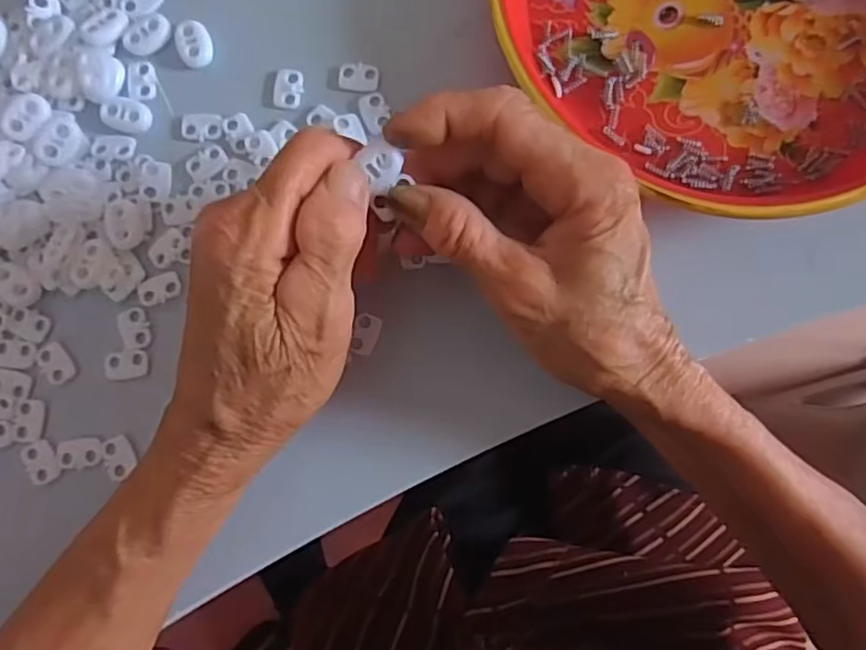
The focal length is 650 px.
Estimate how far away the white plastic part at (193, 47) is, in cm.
29.9
